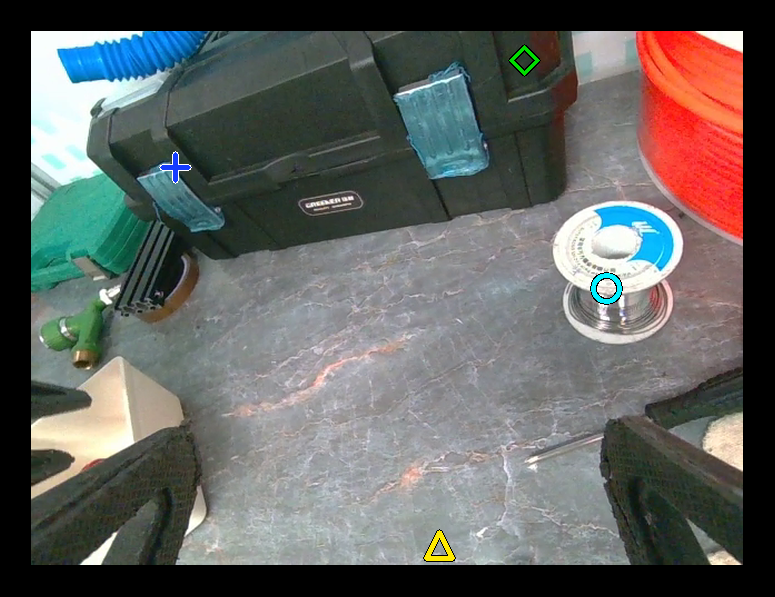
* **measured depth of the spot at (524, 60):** 24.4 cm.
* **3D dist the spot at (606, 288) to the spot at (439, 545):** 17.3 cm.
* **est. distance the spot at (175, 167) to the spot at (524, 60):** 28.3 cm.
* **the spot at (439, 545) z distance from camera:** 24.9 cm.
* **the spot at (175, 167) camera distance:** 36.1 cm.
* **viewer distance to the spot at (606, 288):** 22.8 cm.
